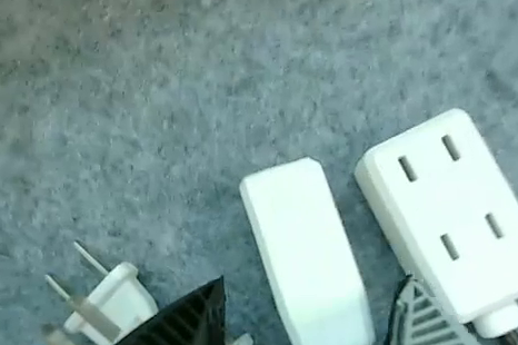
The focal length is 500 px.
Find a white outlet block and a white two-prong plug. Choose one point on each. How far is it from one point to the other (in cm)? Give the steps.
White outlet block: at (307, 265), depth: about 12.6 cm
White two-prong plug: at (102, 305), depth: about 14.0 cm
Offset across the image: about 5.7 cm
Depth offset = 14.0 - 12.6 = 1.4 cm
Straight-line distance = sqrt(offset across the image^2 + depth offset^2) = sqrt(5.7^2 + 1.4^2) = 5.9 cm
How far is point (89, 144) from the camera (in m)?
0.157
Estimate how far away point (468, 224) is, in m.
0.122
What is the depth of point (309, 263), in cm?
12.6
